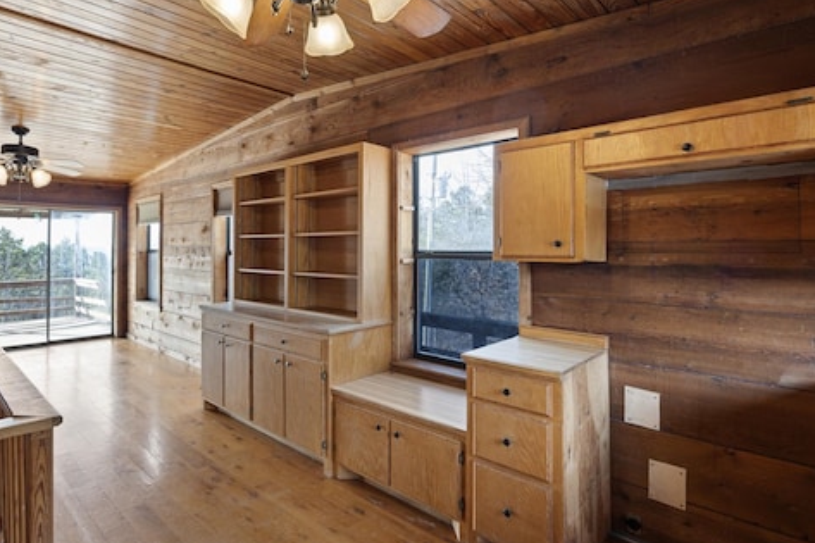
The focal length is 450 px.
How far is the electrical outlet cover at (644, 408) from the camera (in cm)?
225.6
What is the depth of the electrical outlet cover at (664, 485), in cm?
219.5
